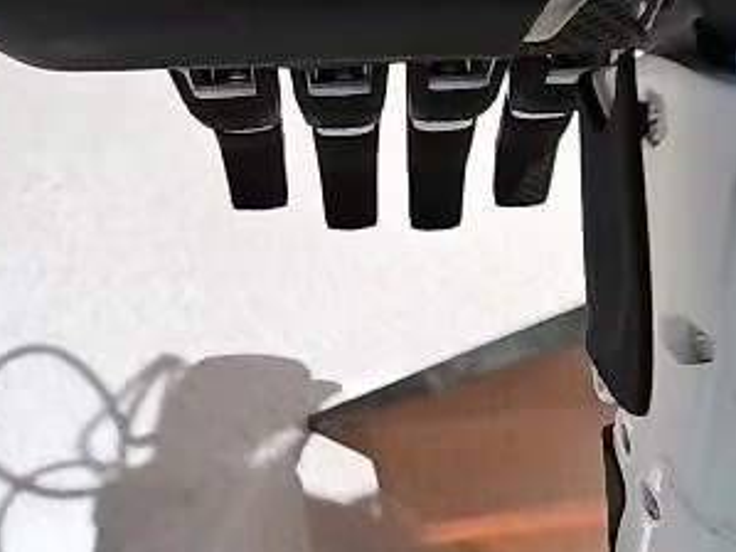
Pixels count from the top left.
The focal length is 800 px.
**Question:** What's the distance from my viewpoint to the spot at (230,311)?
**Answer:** 51.7 cm.

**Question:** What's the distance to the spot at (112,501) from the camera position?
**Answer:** 45.1 cm.

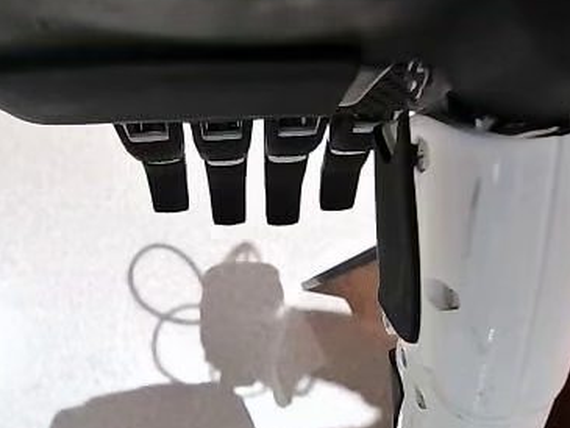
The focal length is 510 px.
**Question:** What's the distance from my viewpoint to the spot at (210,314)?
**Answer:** 51.3 cm.

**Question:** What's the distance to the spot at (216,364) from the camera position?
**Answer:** 49.3 cm.

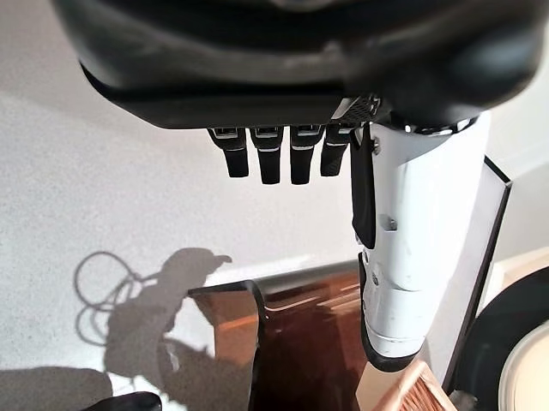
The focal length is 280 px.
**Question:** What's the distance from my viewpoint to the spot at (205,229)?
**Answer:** 60.6 cm.

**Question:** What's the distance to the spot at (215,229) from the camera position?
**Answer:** 61.7 cm.

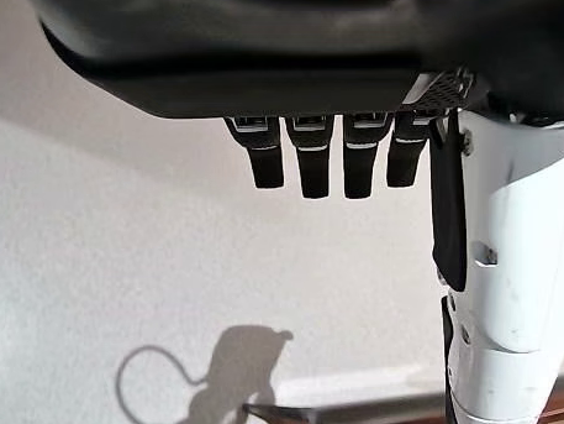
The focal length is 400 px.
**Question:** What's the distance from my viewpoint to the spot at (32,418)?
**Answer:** 51.3 cm.

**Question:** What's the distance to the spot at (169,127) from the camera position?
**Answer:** 79.7 cm.

